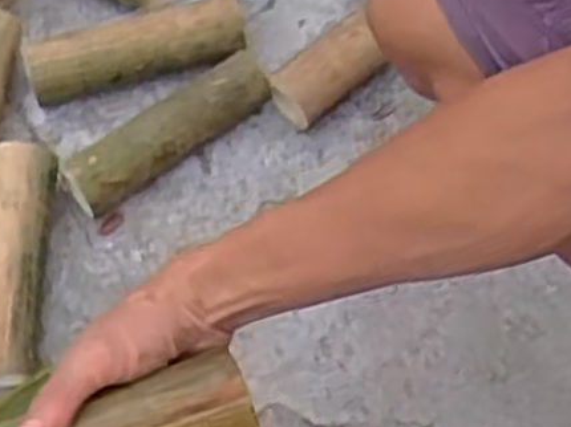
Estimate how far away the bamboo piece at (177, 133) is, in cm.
82.0
